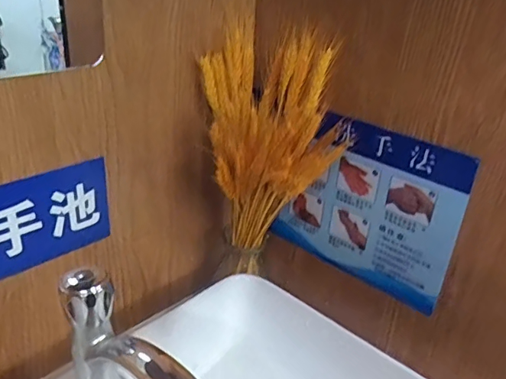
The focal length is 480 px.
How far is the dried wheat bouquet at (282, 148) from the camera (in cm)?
55.6
